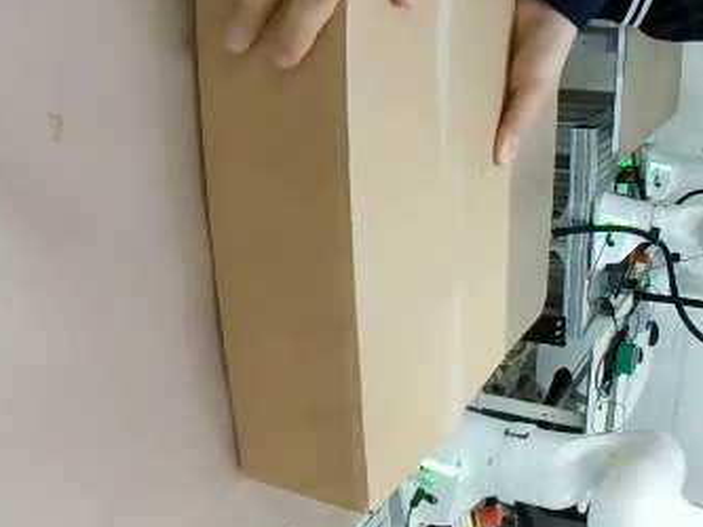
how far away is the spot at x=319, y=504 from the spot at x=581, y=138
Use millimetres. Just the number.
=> 1458
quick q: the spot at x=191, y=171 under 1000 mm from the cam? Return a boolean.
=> true
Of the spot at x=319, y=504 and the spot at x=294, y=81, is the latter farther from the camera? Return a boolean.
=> false
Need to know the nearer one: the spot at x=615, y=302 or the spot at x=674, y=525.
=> spot at x=674, y=525
